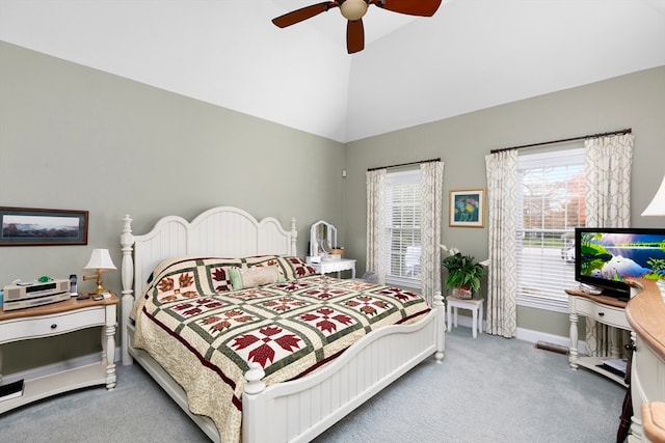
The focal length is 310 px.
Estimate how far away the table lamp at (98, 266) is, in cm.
265.0
